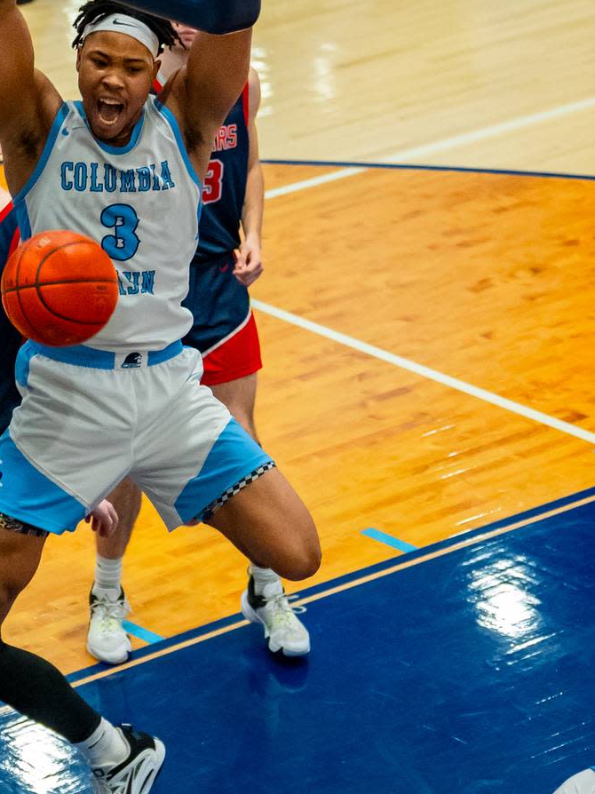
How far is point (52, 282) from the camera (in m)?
9.93
